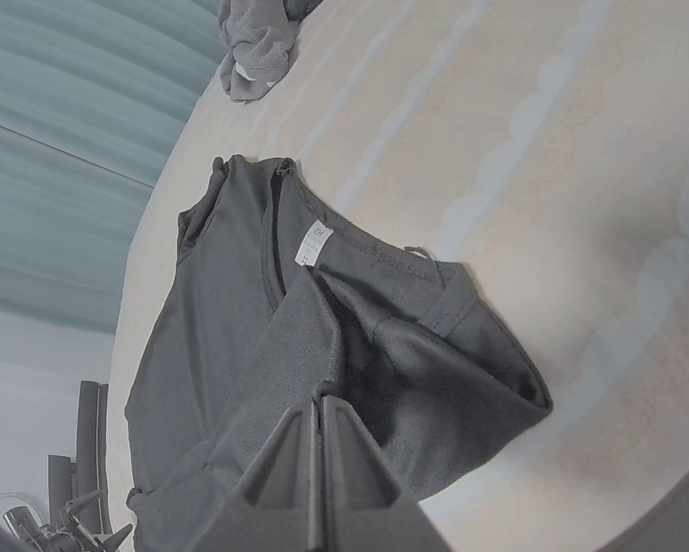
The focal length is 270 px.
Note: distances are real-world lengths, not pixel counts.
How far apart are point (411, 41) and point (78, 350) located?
2.86 meters

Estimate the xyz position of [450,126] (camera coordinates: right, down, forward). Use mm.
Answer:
(57, -77, 129)

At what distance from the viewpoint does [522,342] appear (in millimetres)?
89

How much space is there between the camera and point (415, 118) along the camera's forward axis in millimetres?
146

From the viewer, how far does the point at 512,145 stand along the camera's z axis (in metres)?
0.10

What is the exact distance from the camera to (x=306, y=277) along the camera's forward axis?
0.492 ft

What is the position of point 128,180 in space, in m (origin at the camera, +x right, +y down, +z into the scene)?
(-1.210, -0.534, 1.210)

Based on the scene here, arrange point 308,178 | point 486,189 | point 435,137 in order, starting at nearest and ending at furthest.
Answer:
1. point 486,189
2. point 435,137
3. point 308,178

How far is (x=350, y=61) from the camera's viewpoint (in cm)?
20.7

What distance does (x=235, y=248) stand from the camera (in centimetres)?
24.9

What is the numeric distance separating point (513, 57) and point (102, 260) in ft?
7.19

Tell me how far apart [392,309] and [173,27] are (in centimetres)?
157.3

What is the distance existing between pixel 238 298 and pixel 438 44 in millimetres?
245

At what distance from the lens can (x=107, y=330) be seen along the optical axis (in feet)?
6.18

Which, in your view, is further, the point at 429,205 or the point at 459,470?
the point at 429,205

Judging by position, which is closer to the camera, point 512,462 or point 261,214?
point 512,462

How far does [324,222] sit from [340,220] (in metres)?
0.01

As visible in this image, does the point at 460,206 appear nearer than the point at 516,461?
No

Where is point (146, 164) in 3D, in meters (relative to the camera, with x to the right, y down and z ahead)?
(-1.079, -0.607, 1.205)

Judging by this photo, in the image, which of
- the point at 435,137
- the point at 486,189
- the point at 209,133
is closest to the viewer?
the point at 486,189

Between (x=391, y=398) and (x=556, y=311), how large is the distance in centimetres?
6.9

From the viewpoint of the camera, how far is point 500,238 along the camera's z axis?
103 mm

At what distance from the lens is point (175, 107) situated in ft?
3.58
